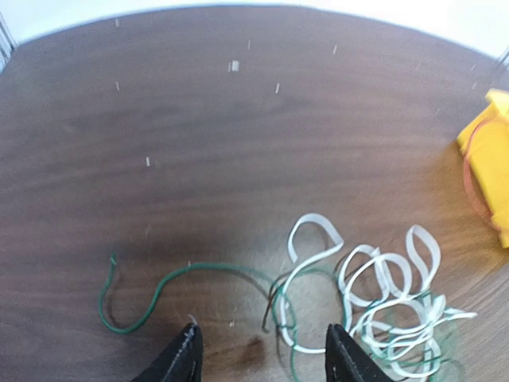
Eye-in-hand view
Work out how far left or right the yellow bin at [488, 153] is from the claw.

Approximately 250 mm to the right.

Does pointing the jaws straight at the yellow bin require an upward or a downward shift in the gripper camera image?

Up, in its own frame.

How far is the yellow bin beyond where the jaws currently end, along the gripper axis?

About 161 mm.

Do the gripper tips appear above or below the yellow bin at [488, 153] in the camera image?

The gripper tips appear below the yellow bin at [488, 153] in the camera image.

